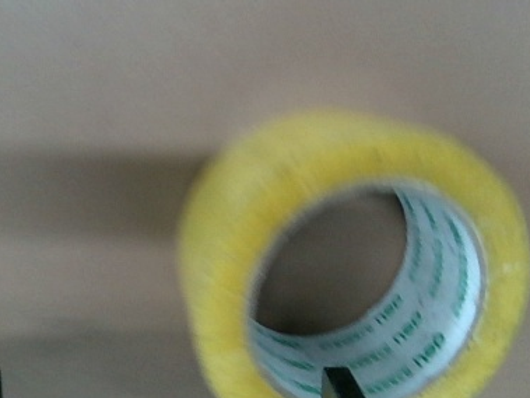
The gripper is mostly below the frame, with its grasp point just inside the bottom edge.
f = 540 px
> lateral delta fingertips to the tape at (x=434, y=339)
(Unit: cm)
9.3 centimetres to the right
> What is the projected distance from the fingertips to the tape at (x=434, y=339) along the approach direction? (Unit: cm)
Around 2.4 centimetres
